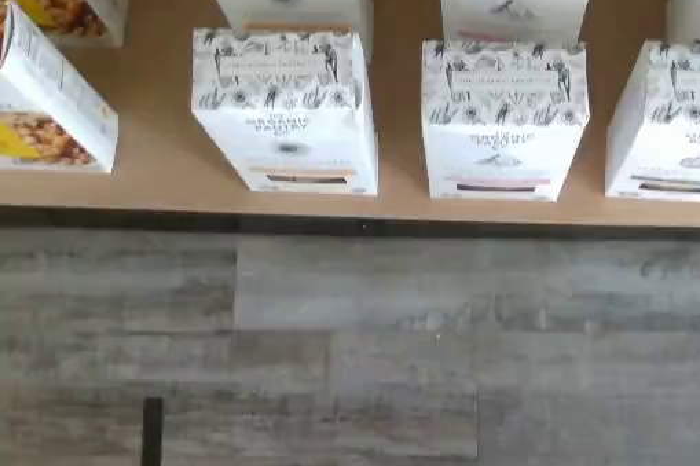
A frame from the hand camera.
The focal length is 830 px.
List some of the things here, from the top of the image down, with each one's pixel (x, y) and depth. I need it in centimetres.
- white cardboard box: [290, 112]; 60.4 cm
- white cardboard box: [51, 118]; 66.9 cm
- white cardboard box: [509, 120]; 60.1 cm

